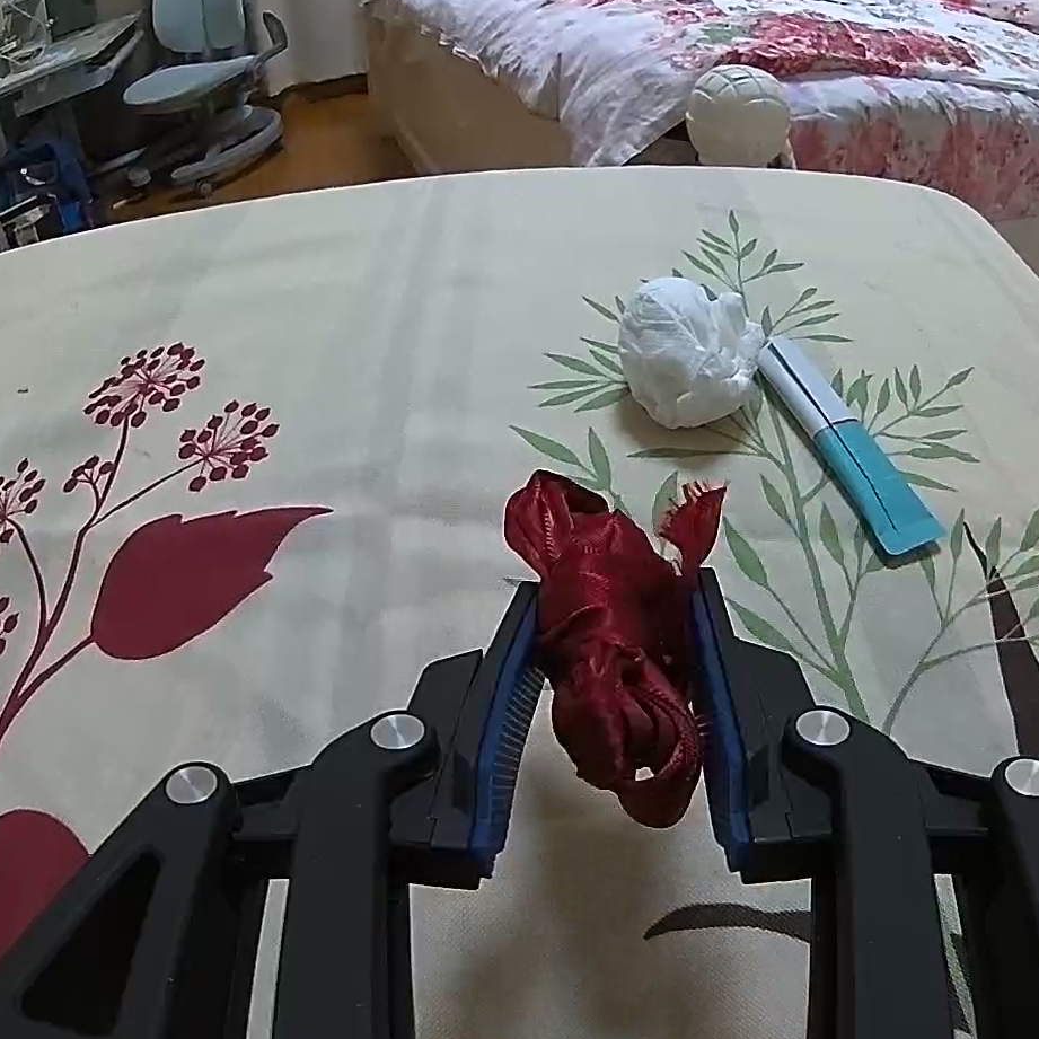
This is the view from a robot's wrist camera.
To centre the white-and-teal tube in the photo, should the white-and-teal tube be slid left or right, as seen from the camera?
left
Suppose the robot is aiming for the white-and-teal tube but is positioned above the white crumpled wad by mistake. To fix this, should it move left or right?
right
